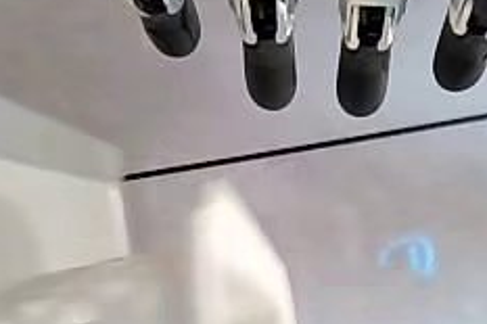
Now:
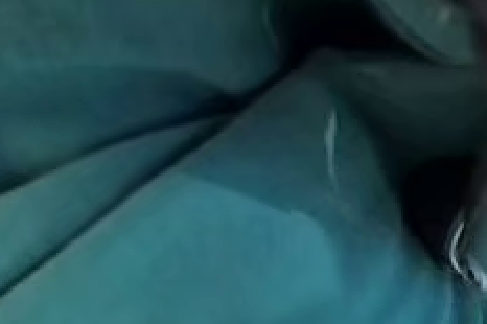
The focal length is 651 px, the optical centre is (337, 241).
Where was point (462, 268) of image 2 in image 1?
on the gripper
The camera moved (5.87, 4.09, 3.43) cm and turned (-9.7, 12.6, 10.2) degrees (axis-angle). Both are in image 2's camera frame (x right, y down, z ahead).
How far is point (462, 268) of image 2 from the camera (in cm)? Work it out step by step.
Same point in image 1: it moves with the camera, so can't triangulate
Estimated depth: about 9.7 cm
